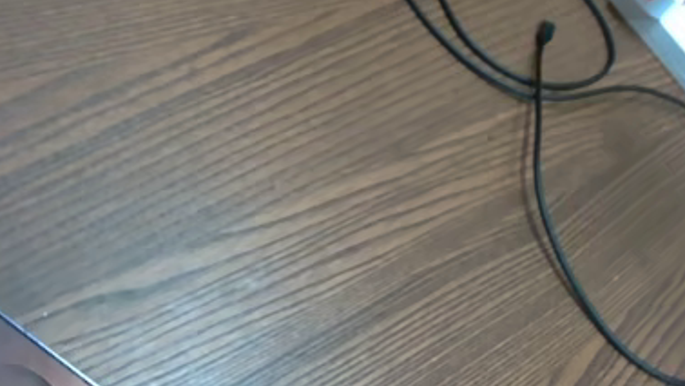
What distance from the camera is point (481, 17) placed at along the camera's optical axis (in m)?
0.474

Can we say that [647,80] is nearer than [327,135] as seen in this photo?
No

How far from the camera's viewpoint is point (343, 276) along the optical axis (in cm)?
32.8

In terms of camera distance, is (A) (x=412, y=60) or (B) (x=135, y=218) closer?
(B) (x=135, y=218)

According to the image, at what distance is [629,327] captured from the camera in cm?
37.8

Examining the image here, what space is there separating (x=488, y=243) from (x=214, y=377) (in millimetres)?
187

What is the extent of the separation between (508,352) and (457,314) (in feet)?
0.125

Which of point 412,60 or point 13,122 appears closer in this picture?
point 13,122

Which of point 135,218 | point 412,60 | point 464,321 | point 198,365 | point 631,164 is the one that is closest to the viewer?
point 198,365

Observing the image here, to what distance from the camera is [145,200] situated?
0.314 metres

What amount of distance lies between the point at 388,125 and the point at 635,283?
8.04 inches

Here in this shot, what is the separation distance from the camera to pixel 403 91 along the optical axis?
409mm

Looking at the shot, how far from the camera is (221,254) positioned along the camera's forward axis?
313 millimetres

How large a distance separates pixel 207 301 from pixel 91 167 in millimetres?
93

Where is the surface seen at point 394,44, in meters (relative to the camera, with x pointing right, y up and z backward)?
(0.038, 0.106, -0.428)

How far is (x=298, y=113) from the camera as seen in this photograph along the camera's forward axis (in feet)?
1.219

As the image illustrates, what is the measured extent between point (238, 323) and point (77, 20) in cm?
20.1

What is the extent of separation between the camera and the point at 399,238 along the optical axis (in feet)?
1.156

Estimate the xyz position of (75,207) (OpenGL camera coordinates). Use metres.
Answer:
(-0.133, -0.008, -0.300)

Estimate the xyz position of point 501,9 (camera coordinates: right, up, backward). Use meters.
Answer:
(0.131, 0.150, -0.487)

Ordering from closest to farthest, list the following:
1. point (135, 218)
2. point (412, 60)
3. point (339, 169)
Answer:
point (135, 218)
point (339, 169)
point (412, 60)

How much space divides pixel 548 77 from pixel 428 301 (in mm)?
232

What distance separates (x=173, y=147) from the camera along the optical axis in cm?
33.3
